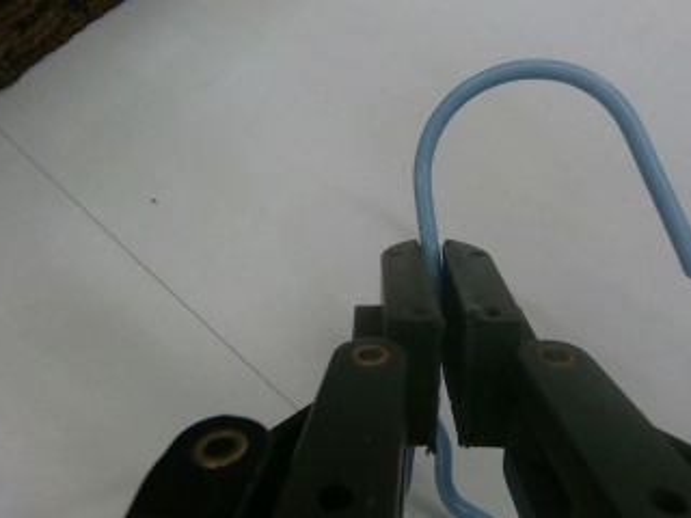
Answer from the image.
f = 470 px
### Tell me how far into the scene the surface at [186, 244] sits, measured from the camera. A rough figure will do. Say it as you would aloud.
Nineteen centimetres

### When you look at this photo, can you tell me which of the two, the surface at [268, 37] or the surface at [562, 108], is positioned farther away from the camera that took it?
The surface at [268, 37]

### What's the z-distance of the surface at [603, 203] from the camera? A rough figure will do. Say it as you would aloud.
Seventeen centimetres

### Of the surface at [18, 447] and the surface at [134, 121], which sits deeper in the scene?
The surface at [134, 121]

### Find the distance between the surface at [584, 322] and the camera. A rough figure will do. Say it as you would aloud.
Sixteen centimetres

